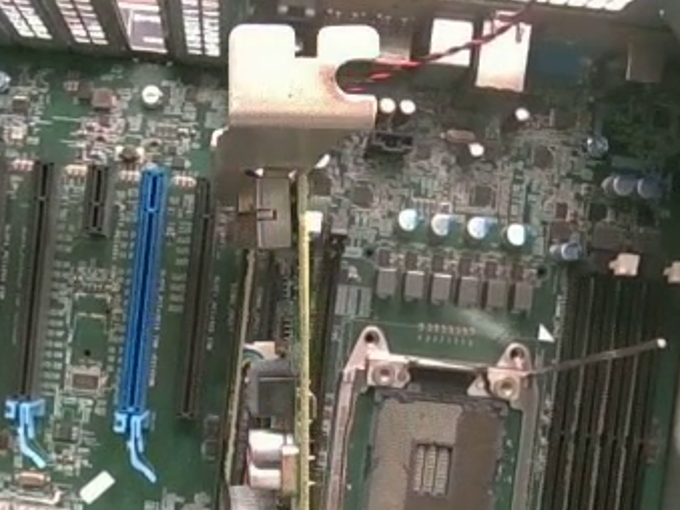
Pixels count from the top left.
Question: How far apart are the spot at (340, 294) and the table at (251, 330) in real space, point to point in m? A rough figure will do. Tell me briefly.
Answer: I can't see the table here.

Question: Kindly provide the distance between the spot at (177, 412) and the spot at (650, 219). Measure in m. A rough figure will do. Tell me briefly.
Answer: Around 0.19 meters.

